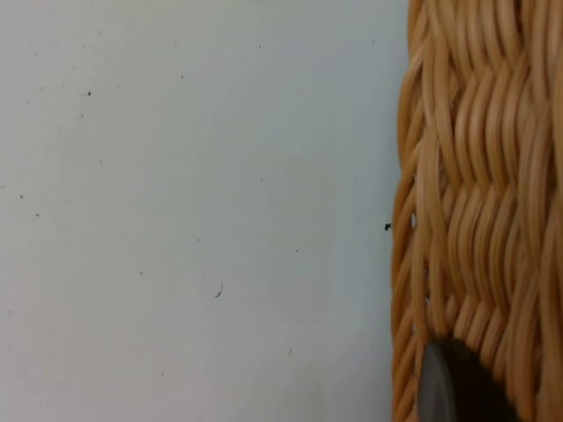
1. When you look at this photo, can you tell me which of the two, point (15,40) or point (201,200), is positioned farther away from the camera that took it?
The farther one is point (201,200).
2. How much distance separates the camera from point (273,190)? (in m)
That's 0.232 metres.
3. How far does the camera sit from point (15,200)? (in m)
It's about 0.177 metres away.
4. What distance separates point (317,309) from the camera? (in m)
0.252 metres.
